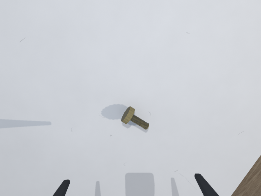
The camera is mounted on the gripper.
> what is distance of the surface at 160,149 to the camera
Its depth is about 22.0 cm.
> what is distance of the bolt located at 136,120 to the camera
Its depth is about 19.5 cm.
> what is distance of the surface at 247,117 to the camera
Its depth is about 21.2 cm.
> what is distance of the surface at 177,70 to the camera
Its depth is about 19.3 cm.
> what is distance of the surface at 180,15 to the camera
Its depth is about 17.7 cm.
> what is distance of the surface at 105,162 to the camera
Its depth is about 22.3 cm.
